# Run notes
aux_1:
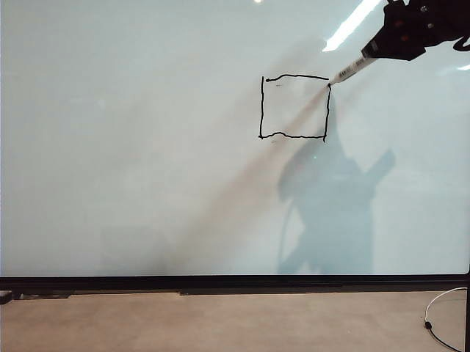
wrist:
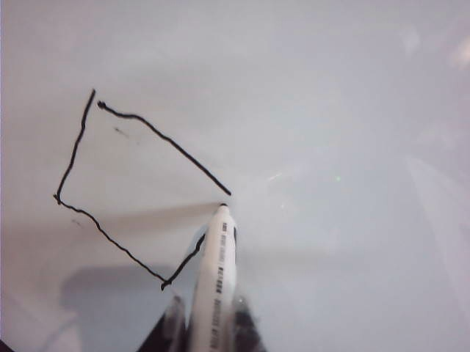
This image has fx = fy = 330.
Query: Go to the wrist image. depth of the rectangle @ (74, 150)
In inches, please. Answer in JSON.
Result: {"value_in": 8.5}
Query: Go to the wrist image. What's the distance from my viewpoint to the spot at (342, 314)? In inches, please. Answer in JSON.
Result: {"value_in": 7.2}
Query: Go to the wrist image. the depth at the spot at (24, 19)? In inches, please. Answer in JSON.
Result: {"value_in": 7.8}
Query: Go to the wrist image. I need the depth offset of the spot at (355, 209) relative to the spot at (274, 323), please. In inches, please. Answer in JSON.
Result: {"value_in": -1.6}
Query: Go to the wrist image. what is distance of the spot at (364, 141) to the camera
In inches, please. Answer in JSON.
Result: {"value_in": 6.0}
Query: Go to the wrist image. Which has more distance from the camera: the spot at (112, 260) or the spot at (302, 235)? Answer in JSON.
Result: {"value": "spot at (112, 260)"}
